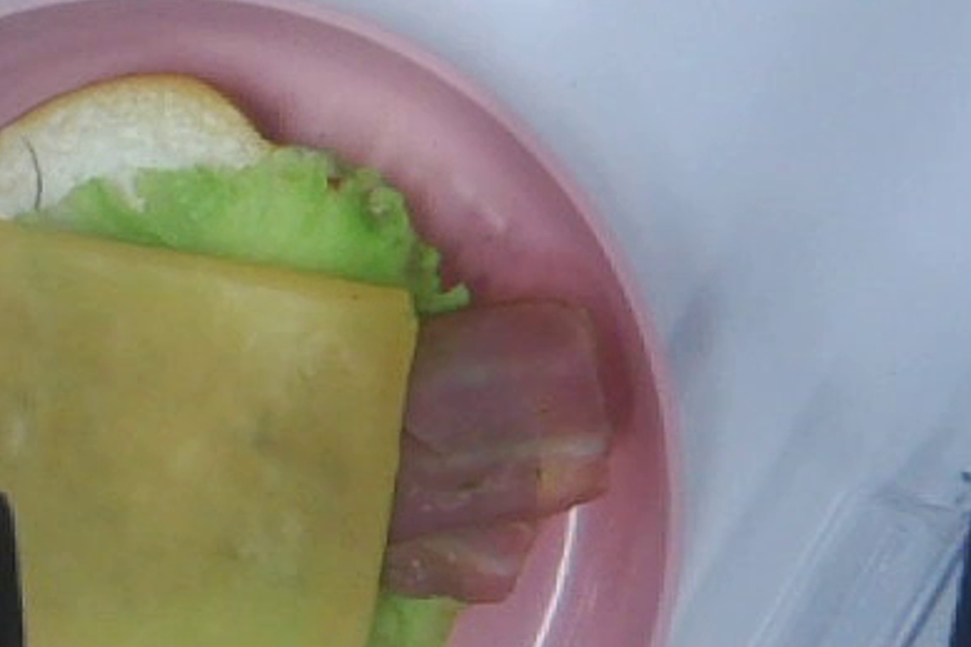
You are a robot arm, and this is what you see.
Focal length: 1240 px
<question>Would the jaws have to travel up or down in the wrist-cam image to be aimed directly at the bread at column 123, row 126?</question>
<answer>Up.</answer>
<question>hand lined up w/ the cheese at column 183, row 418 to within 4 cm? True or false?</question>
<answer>False.</answer>
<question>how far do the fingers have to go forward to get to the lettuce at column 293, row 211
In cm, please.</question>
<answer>About 13.5 cm.</answer>
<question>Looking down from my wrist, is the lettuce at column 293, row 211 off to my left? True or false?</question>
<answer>True.</answer>
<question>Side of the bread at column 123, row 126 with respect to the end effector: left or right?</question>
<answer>Left.</answer>
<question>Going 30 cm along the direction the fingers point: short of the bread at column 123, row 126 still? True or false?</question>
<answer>False.</answer>
